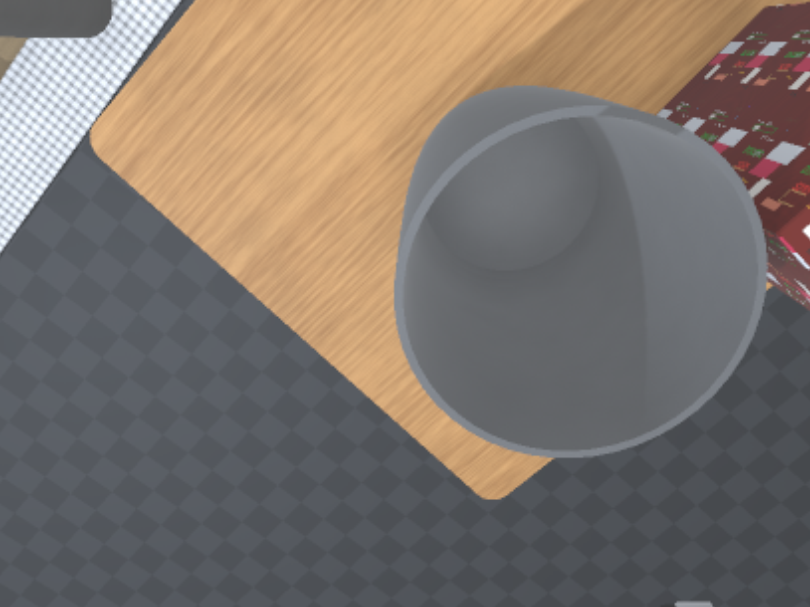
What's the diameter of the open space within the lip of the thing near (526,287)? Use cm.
12
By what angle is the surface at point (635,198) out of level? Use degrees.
88
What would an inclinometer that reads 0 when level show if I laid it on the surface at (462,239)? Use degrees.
0
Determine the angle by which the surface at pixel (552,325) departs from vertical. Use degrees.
2
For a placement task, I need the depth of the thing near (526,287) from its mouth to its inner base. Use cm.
21
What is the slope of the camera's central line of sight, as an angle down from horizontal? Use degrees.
70
